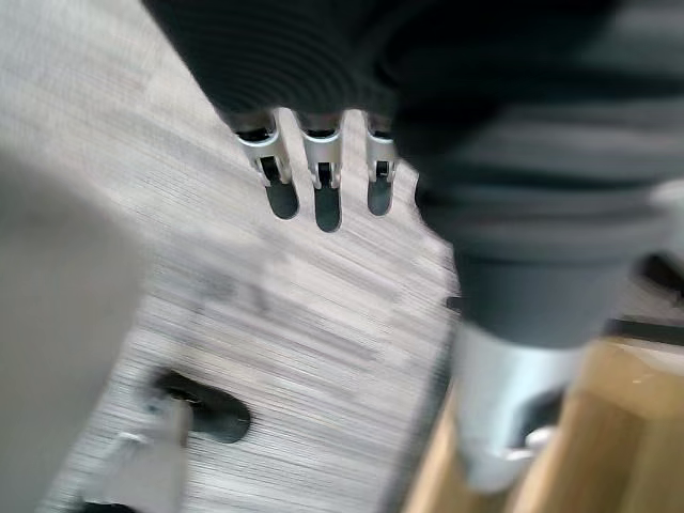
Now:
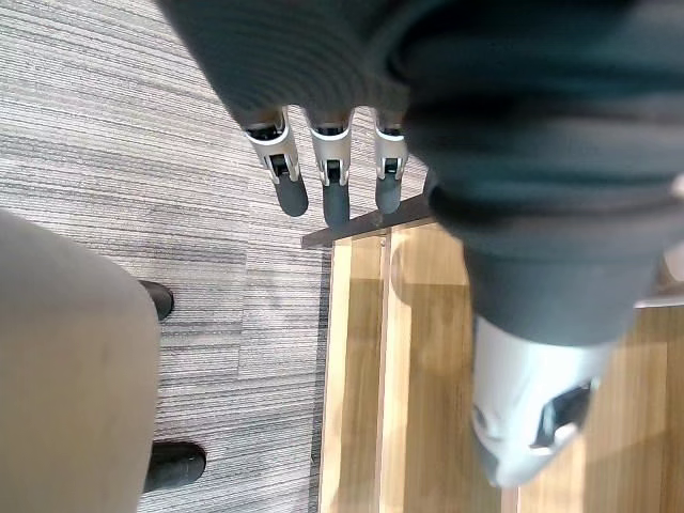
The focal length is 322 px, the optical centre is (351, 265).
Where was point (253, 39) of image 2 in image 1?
on the gripper
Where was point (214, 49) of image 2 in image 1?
on the gripper
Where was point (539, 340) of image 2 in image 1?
on the gripper
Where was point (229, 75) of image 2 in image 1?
on the gripper
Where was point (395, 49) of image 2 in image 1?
on the gripper
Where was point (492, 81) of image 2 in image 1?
on the gripper
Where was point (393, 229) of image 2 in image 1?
hidden
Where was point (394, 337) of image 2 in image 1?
hidden
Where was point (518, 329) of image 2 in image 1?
on the gripper
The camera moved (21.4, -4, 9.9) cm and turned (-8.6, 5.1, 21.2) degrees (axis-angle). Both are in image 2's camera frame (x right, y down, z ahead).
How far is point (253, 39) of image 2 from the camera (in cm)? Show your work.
Match in image 1: it moves with the camera, so can't triangulate
Estimated depth: about 6.1 cm
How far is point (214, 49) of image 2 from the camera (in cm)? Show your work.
Match in image 1: it moves with the camera, so can't triangulate
Estimated depth: about 6.5 cm
